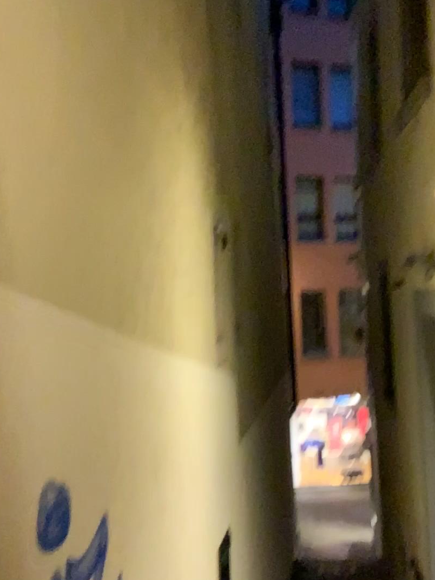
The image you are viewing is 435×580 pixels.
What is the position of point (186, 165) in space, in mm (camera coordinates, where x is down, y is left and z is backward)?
(-584, 144, -4087)

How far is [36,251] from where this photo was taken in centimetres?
206

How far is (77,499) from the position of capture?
7.75 feet

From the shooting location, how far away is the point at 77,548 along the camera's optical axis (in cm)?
228

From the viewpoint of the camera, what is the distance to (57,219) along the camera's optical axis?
2212mm

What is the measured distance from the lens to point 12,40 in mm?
1925

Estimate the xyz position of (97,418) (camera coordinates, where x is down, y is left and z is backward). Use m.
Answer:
(0.38, 0.36, -2.59)

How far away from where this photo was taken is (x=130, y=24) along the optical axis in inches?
122

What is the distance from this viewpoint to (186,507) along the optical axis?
405 centimetres

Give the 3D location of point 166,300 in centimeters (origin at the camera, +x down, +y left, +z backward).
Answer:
(4, 21, -360)

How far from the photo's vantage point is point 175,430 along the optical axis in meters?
3.75

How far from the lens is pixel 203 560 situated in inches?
173
